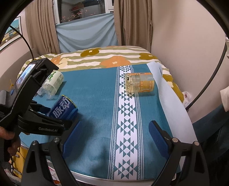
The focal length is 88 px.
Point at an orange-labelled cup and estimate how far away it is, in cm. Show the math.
Position in the image: (139, 83)
Opposite edges: (139, 72), (139, 92)
Span in pixels = 92 - 72 = 20 px
True span: about 5.7 cm
Distance = focal length * true span / span in pixels = 88 * 5.7 / 20 = 25.1 cm
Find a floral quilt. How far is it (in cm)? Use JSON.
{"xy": [100, 57], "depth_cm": 88.6}
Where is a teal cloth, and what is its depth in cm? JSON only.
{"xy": [93, 100], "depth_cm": 26.1}
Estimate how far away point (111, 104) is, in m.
0.248
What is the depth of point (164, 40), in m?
0.771
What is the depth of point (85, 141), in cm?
17.8
